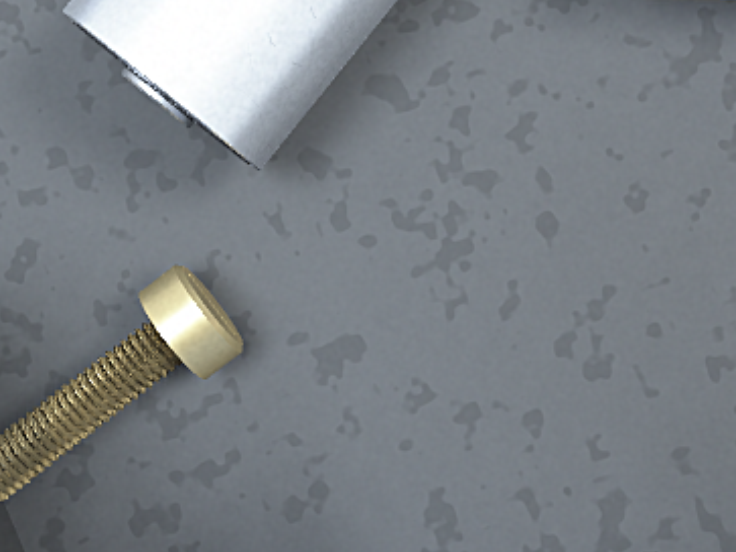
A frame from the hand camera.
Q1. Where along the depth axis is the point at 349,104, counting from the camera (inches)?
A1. 6.9 in.

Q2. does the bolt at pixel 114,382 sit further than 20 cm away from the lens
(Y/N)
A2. N.

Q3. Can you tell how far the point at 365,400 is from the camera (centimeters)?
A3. 17.4 cm.

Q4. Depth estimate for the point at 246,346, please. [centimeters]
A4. 17.5 cm.

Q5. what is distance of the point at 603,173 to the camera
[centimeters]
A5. 17.4 cm.

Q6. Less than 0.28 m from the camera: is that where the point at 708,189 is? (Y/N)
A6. Y.

